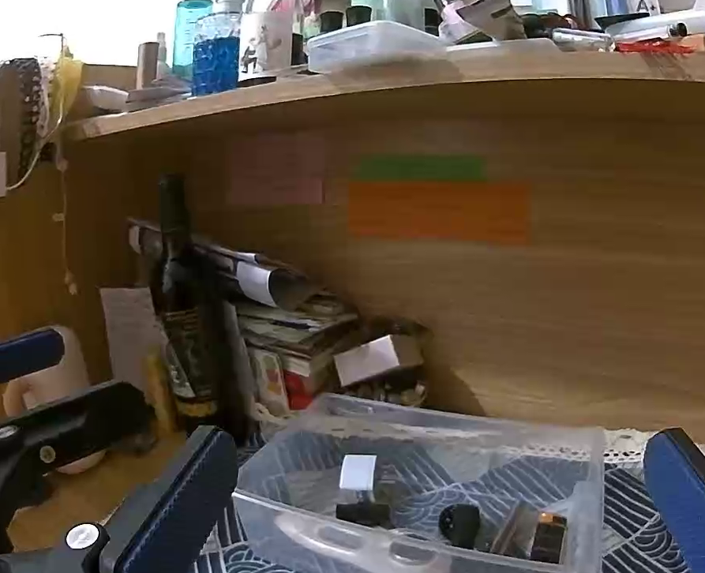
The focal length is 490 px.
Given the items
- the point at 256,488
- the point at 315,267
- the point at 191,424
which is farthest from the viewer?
the point at 315,267

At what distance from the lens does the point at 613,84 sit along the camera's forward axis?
21.9 centimetres

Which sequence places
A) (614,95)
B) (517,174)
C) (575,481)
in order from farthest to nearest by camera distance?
(517,174)
(575,481)
(614,95)

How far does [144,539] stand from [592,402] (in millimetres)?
485

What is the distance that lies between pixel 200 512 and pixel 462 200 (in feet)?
1.42

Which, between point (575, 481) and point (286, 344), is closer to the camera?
point (575, 481)

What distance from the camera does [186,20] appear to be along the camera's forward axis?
46.1 cm

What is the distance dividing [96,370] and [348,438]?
31.2 centimetres

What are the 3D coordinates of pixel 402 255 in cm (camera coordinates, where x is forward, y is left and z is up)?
(52.8, -5.4, 3.4)

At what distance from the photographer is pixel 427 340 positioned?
0.54m

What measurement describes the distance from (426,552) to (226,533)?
0.632ft

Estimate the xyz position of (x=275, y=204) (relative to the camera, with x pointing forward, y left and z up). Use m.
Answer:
(0.597, 0.098, 0.101)

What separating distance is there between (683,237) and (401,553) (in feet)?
1.19

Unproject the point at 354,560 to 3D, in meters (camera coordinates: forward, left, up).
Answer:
(0.284, 0.005, -0.178)

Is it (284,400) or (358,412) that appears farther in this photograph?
(284,400)

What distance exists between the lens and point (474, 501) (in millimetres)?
380

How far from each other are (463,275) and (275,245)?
24.5cm

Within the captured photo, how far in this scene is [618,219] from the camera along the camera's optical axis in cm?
40.3

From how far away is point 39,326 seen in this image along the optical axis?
1.509ft

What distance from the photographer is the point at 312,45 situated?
26.6cm

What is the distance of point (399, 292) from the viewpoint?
0.54 meters

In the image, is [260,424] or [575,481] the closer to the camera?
[575,481]

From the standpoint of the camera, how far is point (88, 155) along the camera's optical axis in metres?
0.50
